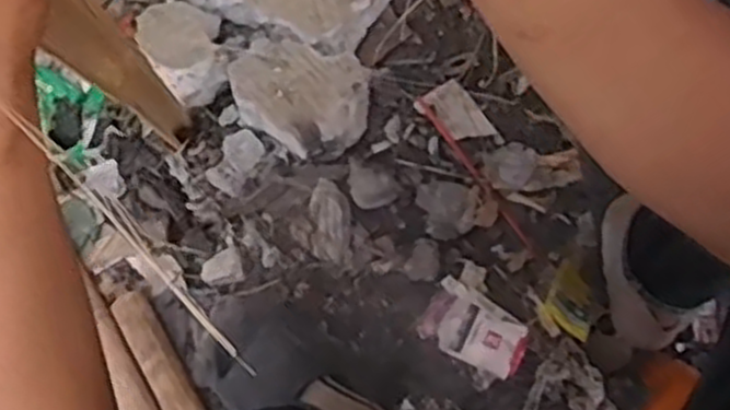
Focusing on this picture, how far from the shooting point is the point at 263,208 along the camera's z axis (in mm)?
968

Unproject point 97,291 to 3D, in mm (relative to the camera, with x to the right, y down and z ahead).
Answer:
(-304, 98, 970)

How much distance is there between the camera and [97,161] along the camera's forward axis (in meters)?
1.023

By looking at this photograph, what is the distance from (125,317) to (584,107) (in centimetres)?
72.3

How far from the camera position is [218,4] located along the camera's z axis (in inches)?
40.68

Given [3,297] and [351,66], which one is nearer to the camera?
[3,297]

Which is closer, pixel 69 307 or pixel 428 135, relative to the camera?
pixel 69 307

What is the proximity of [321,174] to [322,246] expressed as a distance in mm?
84

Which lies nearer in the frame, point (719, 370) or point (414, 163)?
point (719, 370)

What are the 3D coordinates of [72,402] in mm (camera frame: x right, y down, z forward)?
(-115, 78, 336)

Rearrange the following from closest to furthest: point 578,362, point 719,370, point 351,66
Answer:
point 719,370 → point 578,362 → point 351,66

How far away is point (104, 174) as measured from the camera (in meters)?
1.011

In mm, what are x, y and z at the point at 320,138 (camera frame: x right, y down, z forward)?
(-49, -74, 925)

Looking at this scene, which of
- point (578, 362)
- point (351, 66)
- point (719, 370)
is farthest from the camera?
point (351, 66)

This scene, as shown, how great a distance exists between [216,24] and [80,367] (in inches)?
28.75

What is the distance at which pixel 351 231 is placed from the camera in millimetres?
934

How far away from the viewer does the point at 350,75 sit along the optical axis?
957 millimetres

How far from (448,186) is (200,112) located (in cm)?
30.6

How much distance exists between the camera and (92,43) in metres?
0.610

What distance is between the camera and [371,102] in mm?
984

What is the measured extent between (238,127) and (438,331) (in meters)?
0.338

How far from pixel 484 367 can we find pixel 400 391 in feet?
0.306

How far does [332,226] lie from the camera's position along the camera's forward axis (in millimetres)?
931
